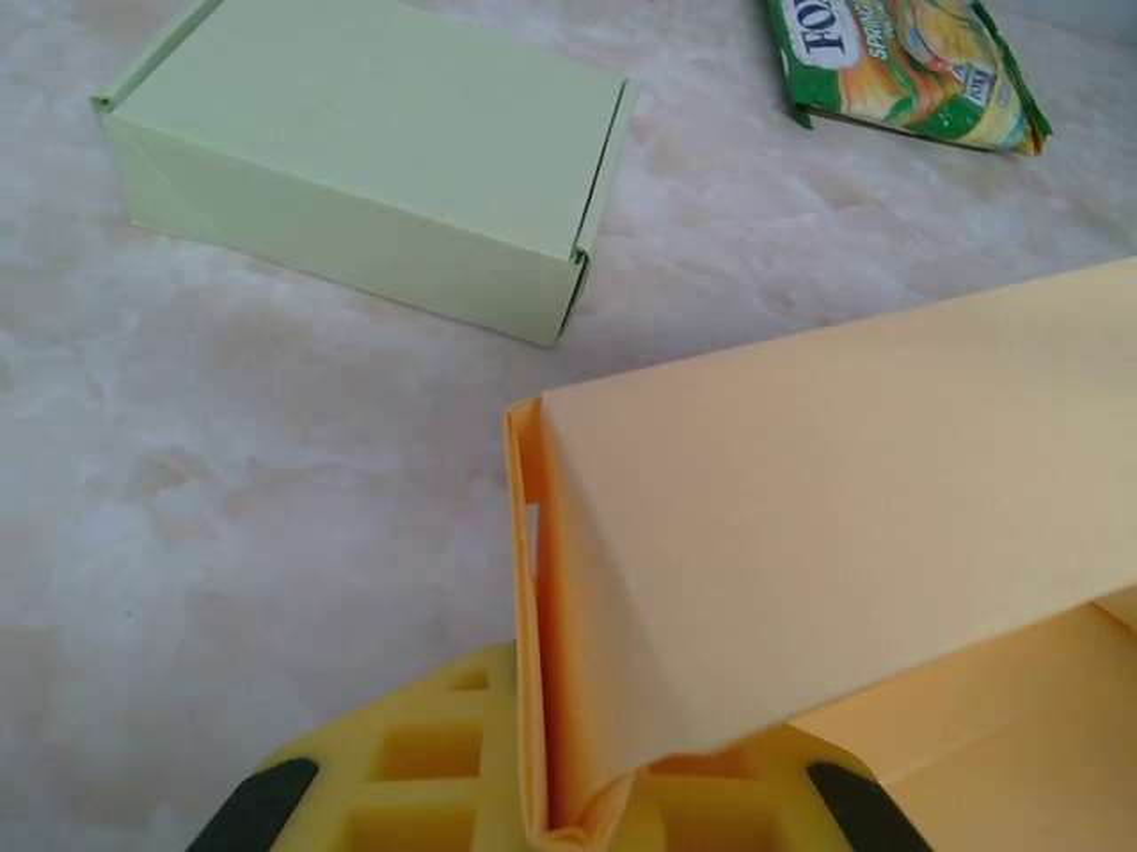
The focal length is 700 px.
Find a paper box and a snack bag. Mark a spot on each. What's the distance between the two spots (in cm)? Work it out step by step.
Paper box: at (388, 149), depth ≈ 21.6 cm
Snack bag: at (917, 66), depth ≈ 35.7 cm
Difference across the image ≈ 26.0 cm
Depth difference = 35.7 - 21.6 = 14.1 cm
Straight-line distance = √(difference across the image² + depth difference²) = √(26.0² + 14.1²) = 29.6 cm
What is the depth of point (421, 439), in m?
0.213
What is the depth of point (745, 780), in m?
0.060
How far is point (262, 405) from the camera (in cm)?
20.7
